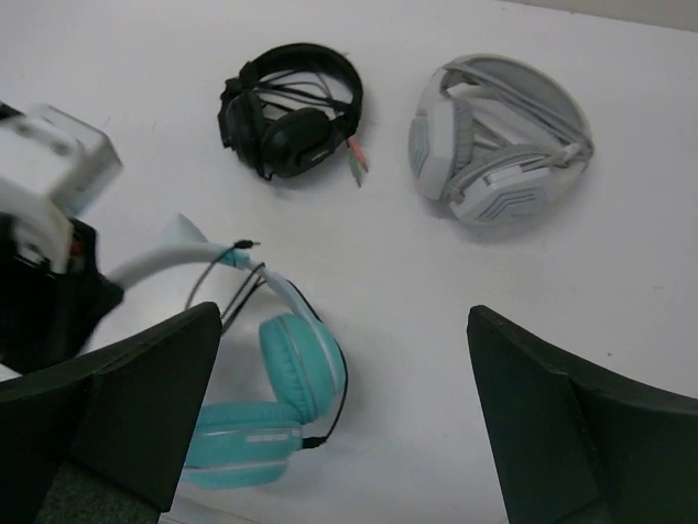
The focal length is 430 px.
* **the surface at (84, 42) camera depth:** 60.6 cm
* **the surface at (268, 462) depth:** 28.6 cm
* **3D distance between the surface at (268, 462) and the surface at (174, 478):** 18.5 cm
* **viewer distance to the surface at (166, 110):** 55.7 cm
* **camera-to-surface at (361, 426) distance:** 41.5 cm
